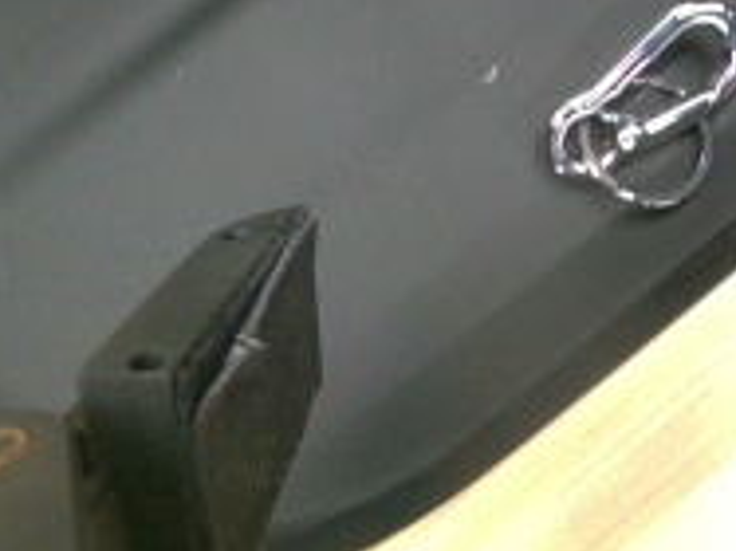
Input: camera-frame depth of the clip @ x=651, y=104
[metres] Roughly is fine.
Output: 0.18 meters
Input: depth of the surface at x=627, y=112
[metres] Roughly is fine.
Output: 0.18 meters
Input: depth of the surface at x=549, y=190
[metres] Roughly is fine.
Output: 0.18 meters
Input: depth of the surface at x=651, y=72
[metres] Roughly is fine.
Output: 0.18 meters
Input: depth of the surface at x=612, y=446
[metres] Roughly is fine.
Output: 0.18 meters
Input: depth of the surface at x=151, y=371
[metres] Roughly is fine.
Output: 0.07 meters
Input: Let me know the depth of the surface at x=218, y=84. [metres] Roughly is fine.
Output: 0.18 meters
